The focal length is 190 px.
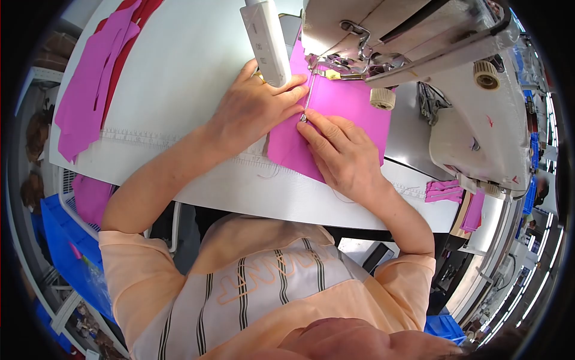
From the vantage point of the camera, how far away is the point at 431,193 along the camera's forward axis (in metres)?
0.305

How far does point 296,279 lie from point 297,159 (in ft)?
0.515

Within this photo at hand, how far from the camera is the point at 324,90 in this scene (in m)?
0.221

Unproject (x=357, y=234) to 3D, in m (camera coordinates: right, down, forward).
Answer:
(0.231, 0.170, 0.580)

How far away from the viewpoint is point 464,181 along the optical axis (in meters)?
0.229

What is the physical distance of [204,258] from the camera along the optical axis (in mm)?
233

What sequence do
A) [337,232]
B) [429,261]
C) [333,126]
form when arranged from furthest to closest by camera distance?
[337,232] > [429,261] > [333,126]

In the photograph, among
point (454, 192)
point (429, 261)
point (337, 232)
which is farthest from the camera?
point (337, 232)

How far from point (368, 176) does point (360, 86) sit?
0.133 metres

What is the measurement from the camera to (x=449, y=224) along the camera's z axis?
35.0cm

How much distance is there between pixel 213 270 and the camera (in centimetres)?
22.2

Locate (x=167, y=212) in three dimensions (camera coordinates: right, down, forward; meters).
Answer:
(-0.587, 0.139, 0.738)

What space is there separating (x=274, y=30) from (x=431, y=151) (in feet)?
1.134

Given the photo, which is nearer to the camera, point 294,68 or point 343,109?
point 294,68

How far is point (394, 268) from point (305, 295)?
174 mm

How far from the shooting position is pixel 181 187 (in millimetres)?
186

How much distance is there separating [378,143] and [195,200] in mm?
273

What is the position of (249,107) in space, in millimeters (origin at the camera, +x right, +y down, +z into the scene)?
(-38, -72, 161)

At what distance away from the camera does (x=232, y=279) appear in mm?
190

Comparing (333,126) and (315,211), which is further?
(315,211)

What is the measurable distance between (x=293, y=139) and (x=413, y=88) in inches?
10.03

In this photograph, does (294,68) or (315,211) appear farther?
(315,211)

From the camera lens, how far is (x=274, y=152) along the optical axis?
0.224 metres
